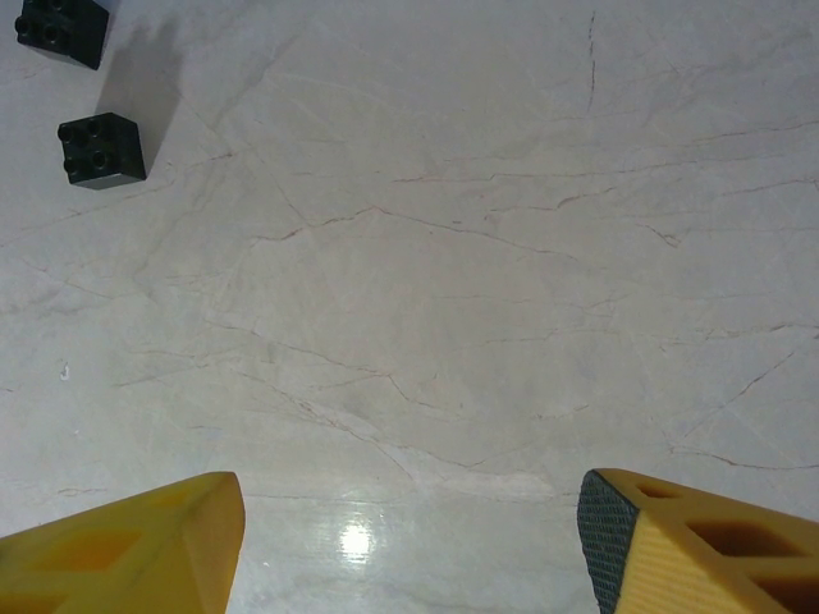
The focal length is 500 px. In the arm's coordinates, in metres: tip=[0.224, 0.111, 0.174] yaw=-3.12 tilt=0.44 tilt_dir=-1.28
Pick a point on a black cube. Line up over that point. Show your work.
Black cube: pixel (100, 143)
Going straight down, the gripper lands at: (450, 366)
Error right in the picture: about -0.175 m
Error up in the picture: about 0.116 m
Picture right, in the arm's axes = (cos(yaw), sin(yaw)) = (cos(-3.12), sin(-3.12)) = (-1.000, -0.022)
Picture up, in the arm's axes = (-sin(yaw), cos(yaw)) = (0.022, -1.000)
Move = error right * picture right + error up * picture up = -0.175 * (-1.000, -0.022) + 0.116 * (0.022, -1.000) = (0.178, -0.112) m
Target = tip + move = (0.224, 0.111) + (0.178, -0.112) = (0.402, -0.001) m
Distance to move = sqrt(0.178^2 + (-0.112)^2) = 0.210 m
Lined up before the move (within 0.02 m)? 0.210 >= 0.02, so no
